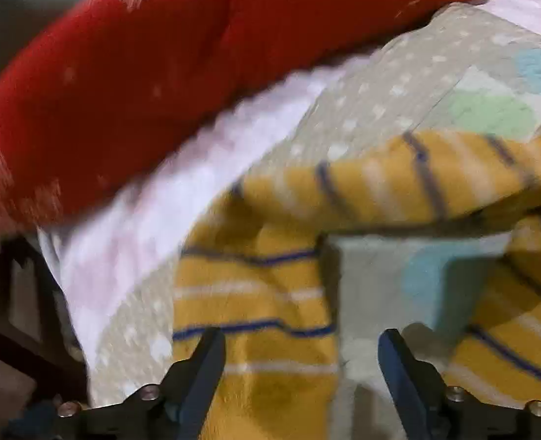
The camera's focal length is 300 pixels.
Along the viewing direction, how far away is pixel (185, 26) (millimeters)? Close to 257 mm.
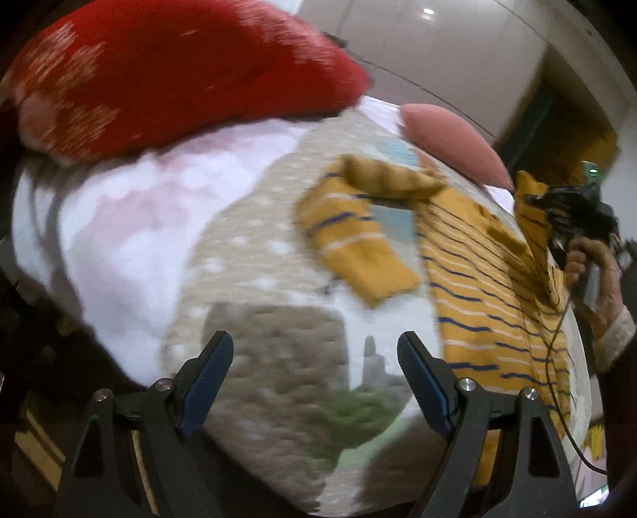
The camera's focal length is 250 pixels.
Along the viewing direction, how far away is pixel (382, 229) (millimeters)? Close to 273 mm.
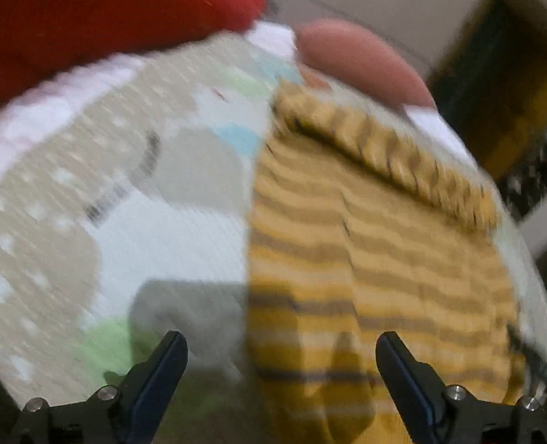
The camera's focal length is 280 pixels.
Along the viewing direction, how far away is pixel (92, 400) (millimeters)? Close to 57 mm.
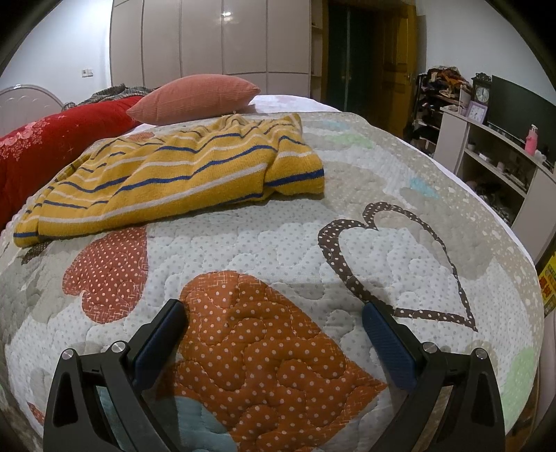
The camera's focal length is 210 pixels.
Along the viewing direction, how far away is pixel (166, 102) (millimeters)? Close to 486 mm.
